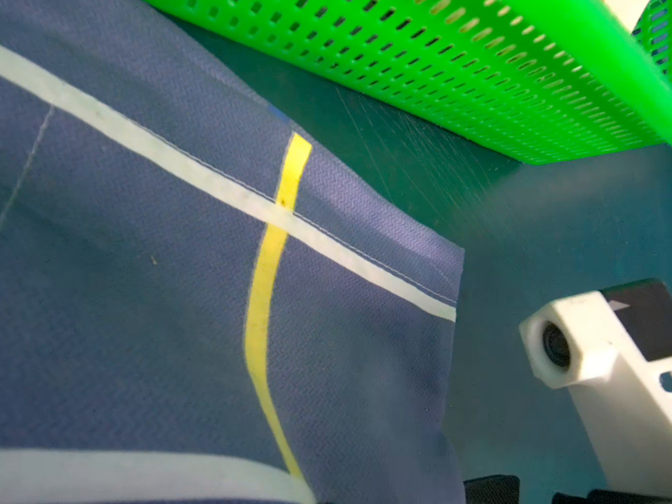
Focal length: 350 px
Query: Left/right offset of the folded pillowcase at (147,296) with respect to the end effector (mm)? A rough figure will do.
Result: left: 56 millimeters
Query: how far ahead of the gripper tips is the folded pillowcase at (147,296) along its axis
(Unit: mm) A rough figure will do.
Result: around 40 millimeters
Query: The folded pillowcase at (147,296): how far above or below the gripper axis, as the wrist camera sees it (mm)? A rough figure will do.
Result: up: 35 millimeters
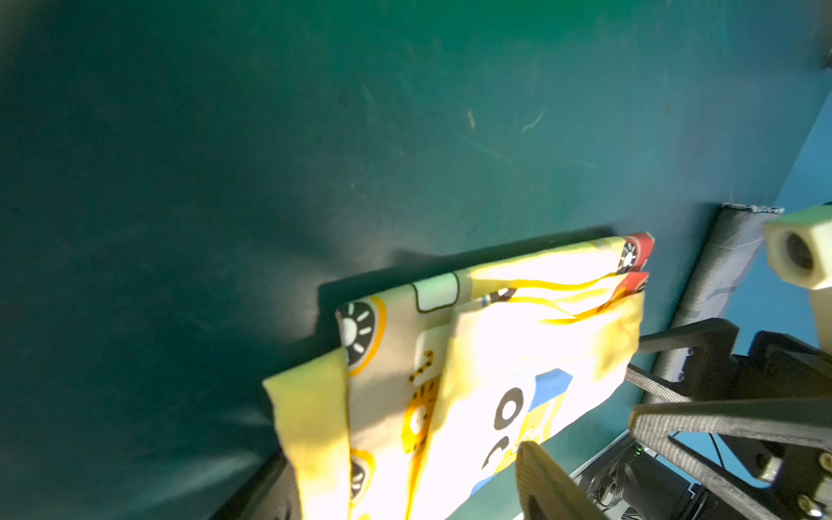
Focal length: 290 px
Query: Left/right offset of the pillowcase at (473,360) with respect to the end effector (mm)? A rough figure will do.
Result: right: 22 millimeters
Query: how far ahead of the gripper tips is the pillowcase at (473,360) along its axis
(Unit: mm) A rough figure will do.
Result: around 19 millimeters
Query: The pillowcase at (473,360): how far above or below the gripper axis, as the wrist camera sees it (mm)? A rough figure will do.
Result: up: 11 millimeters
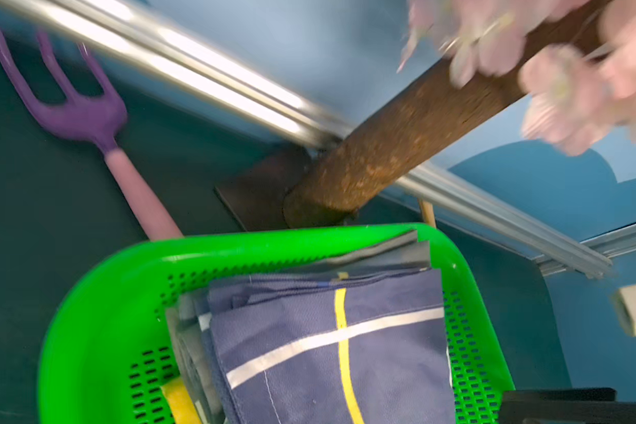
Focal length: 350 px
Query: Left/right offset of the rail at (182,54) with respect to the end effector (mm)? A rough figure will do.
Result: left: 91 millimeters
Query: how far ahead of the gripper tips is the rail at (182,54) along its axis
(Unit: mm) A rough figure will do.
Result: around 238 millimeters
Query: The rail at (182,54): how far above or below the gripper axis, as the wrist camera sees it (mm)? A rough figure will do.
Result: up: 78 millimeters
